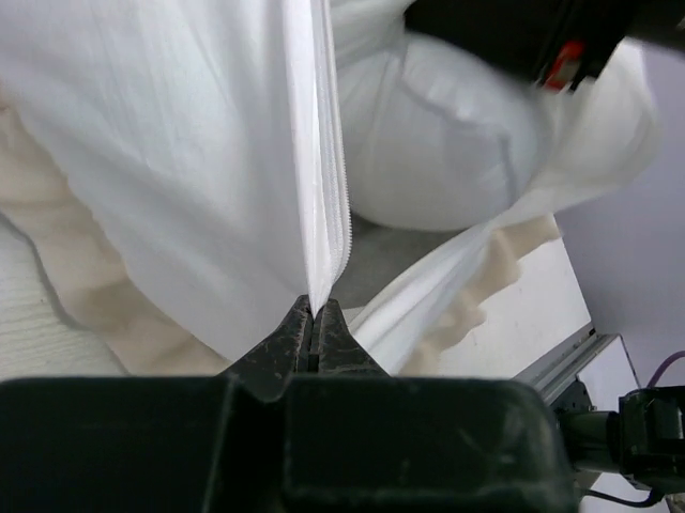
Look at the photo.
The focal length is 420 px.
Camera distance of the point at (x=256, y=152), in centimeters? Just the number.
14.8
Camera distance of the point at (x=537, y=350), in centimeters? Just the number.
51.0
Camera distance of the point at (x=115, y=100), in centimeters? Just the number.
16.2
